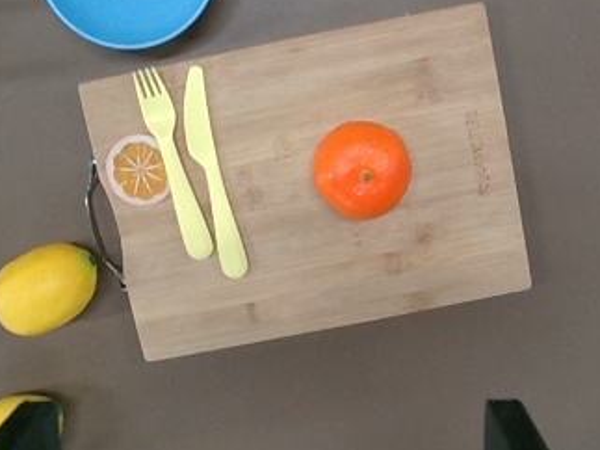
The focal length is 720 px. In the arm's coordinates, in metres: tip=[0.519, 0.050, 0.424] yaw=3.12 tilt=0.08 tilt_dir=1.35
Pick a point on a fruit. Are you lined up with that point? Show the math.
Fruit: at (361, 158)
Where the gripper would land: (314, 136)
Offset right in the picture ≈ 0.034 m
Offset up in the picture ≈ -0.009 m
Picture right, in the arm's axes = (cos(yaw), sin(yaw)) = (cos(3.12), sin(3.12)) = (-1.000, 0.022)
Picture up, in the arm's axes = (-sin(yaw), cos(yaw)) = (-0.022, -1.000)
Move = offset right × picture right + offset up × picture up = 0.034 × (-1.000, 0.022) + (-0.009) × (-0.022, -1.000) = (-0.034, 0.010) m
New position = tip + move = (0.519, 0.050) + (-0.034, 0.010) = (0.485, 0.060) m
Length of the move = √((-0.034)² + 0.010²) = 0.035 m
Lined up (within 0.02 m)? 0.035 ≥ 0.02, so no
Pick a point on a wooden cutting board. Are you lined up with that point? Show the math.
Wooden cutting board: at (415, 75)
Where the gripper would land: (314, 136)
Offset right in the picture ≈ 0.080 m
Offset up in the picture ≈ 0.047 m
Picture right, in the arm's axes = (cos(yaw), sin(yaw)) = (cos(3.12), sin(3.12)) = (-1.000, 0.022)
Picture up, in the arm's axes = (-sin(yaw), cos(yaw)) = (-0.022, -1.000)
Move = offset right × picture right + offset up × picture up = 0.080 × (-1.000, 0.022) + 0.047 × (-0.022, -1.000) = (-0.081, -0.045) m
New position = tip + move = (0.519, 0.050) + (-0.081, -0.045) = (0.438, 0.005) m
Length of the move = √((-0.081)² + (-0.045)²) = 0.093 m
Lined up (within 0.02 m)? 0.093 ≥ 0.02, so no
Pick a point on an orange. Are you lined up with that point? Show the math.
Orange: at (134, 158)
Where the gripper would land: (314, 136)
Offset right in the picture ≈ -0.146 m
Offset up in the picture ≈ -0.014 m
Picture right, in the arm's axes = (cos(yaw), sin(yaw)) = (cos(3.12), sin(3.12)) = (-1.000, 0.022)
Picture up, in the arm's axes = (-sin(yaw), cos(yaw)) = (-0.022, -1.000)
Move = offset right × picture right + offset up × picture up = -0.146 × (-1.000, 0.022) + (-0.014) × (-0.022, -1.000) = (0.146, 0.011) m
New position = tip + move = (0.519, 0.050) + (0.146, 0.011) = (0.665, 0.061) m
Length of the move = √(0.146² + 0.011²) = 0.146 m
Lined up (within 0.02 m)? 0.146 ≥ 0.02, so no
